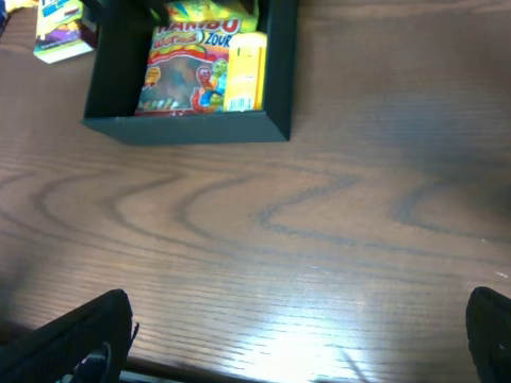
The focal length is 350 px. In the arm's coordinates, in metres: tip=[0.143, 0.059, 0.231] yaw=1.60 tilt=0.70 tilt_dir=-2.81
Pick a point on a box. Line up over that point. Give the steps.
Box: pixel (258, 126)
Going straight down, the gripper lands at: (357, 285)
Gap right in the picture ≈ -0.085 m
Gap up in the picture ≈ 0.148 m
Picture right, in the arm's axes = (cos(yaw), sin(yaw)) = (cos(1.60), sin(1.60)) = (-0.029, 1.000)
Picture up, in the arm's axes = (-sin(yaw), cos(yaw)) = (-1.000, -0.029)
Move = gap right × picture right + gap up × picture up = -0.085 × (-0.029, 1.000) + 0.148 × (-1.000, -0.029) = (-0.146, -0.089) m
Target = tip + move = (0.143, 0.059) + (-0.146, -0.089) = (-0.003, -0.030) m
Length of the move = √((-0.146)² + (-0.089)²) = 0.171 m
Lined up before the move (within 0.02 m)? 0.171 ≥ 0.02, so no
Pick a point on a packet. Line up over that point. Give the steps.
Packet: pixel (186, 70)
Going straight down, the gripper lands at: (357, 285)
Gap right in the picture ≈ -0.179 m
Gap up in the picture ≈ 0.233 m
Picture right, in the arm's axes = (cos(yaw), sin(yaw)) = (cos(1.60), sin(1.60)) = (-0.029, 1.000)
Picture up, in the arm's axes = (-sin(yaw), cos(yaw)) = (-1.000, -0.029)
Move = gap right × picture right + gap up × picture up = -0.179 × (-0.029, 1.000) + 0.233 × (-1.000, -0.029) = (-0.228, -0.186) m
Target = tip + move = (0.143, 0.059) + (-0.228, -0.186) = (-0.085, -0.127) m
Length of the move = √((-0.228)² + (-0.186)²) = 0.294 m
Lined up before the move (within 0.02 m)? 0.294 ≥ 0.02, so no
